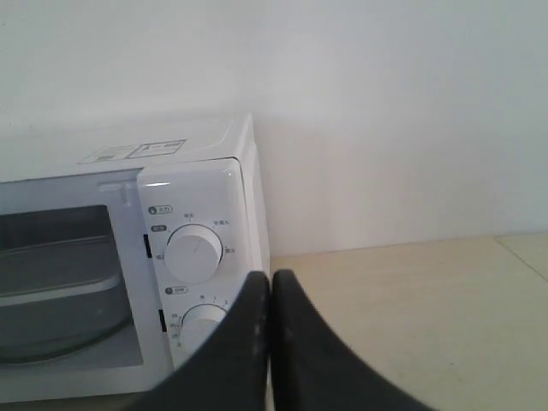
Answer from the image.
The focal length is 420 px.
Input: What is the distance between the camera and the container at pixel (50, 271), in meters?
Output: ~0.501 meters
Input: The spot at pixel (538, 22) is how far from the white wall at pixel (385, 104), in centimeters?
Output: ~23.0 centimeters
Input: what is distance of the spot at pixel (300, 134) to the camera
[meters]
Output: ~0.651 meters
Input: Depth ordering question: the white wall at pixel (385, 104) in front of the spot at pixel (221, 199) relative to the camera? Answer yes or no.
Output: No
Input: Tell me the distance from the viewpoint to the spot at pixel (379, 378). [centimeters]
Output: ~6.9 centimeters
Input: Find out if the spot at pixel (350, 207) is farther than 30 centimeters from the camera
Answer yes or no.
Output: Yes
